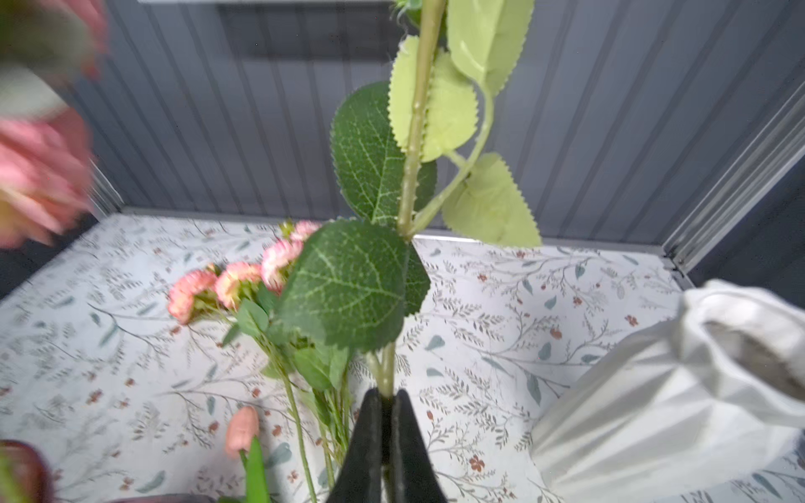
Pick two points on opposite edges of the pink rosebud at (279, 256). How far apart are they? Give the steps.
Real size ≈ 6.6 cm
Opposite edges: (265, 284), (288, 241)
Size in pixels = √((288 - 265)² + (284 - 241)²) = 49 px
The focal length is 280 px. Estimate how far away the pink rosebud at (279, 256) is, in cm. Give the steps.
Distance from the camera = focal length × real size / size in pixels = 280 × 6.6 / 49 = 37.7 cm
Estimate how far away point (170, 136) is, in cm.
53.5
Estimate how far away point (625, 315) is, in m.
0.419
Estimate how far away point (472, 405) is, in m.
0.342
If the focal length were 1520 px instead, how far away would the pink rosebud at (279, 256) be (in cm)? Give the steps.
Distance from the camera = focal length × real size / size in pixels = 1520 × 6.6 / 49 = 204.7 cm
